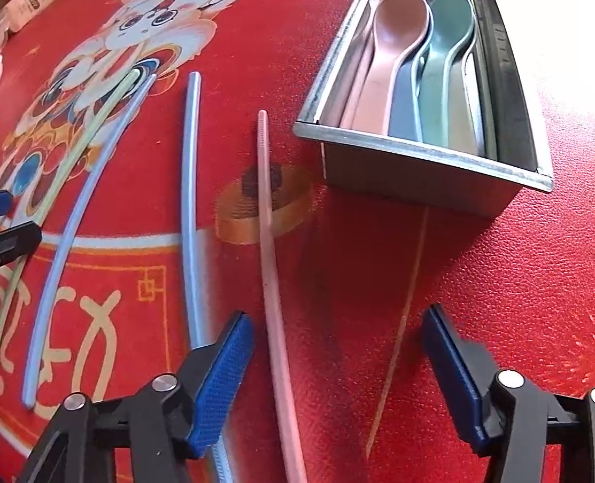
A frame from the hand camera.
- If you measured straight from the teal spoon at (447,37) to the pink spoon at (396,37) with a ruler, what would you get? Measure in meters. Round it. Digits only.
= 0.03
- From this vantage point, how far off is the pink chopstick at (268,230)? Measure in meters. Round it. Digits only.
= 0.14
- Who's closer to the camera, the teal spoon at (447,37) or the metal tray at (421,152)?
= metal tray
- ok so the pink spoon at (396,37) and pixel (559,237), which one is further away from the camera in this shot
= pink spoon at (396,37)
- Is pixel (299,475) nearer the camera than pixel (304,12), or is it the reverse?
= pixel (299,475)
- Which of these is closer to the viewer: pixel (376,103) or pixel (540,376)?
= pixel (540,376)
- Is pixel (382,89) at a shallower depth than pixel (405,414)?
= No.
